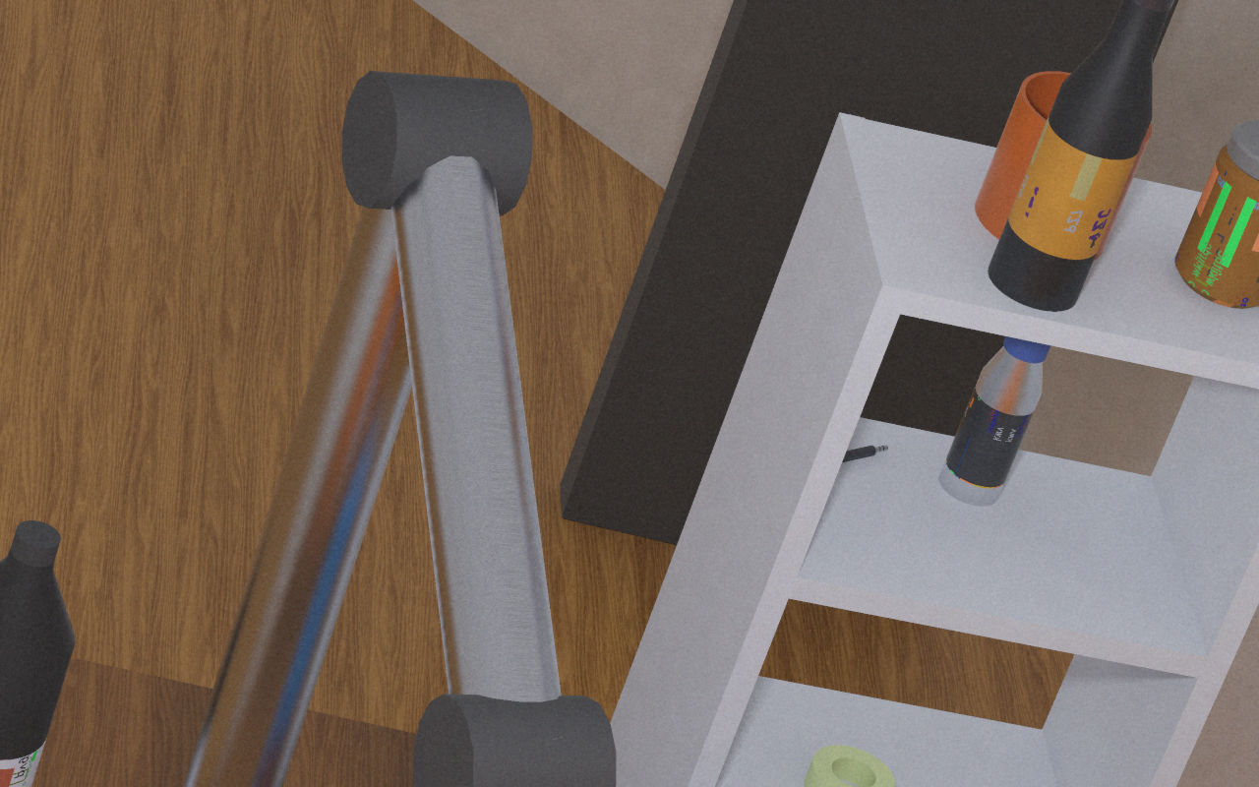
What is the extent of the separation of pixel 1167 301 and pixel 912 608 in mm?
260

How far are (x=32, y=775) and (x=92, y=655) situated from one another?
187.6 cm

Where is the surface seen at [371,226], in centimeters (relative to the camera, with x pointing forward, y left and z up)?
(322.3, 15.8, 10.2)

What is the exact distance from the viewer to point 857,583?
340.8cm

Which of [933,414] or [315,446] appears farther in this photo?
[933,414]

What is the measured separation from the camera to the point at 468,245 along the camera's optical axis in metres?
3.149

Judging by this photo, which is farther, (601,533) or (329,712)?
(601,533)

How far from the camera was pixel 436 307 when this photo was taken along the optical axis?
3131 mm

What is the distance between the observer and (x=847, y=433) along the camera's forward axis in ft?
10.933

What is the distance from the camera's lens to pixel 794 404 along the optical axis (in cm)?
341.2

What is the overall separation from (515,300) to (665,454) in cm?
47.8

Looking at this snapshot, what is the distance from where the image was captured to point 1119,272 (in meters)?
3.379

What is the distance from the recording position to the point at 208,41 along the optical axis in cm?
654.4

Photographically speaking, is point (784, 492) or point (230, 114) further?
point (230, 114)

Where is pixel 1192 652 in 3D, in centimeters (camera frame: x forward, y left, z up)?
(346.1, -37.0, -17.0)

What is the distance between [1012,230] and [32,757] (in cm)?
76.3

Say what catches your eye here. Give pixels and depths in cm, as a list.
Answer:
- bottle (994, 423): 349.6 cm

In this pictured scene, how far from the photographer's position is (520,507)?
3.077 meters
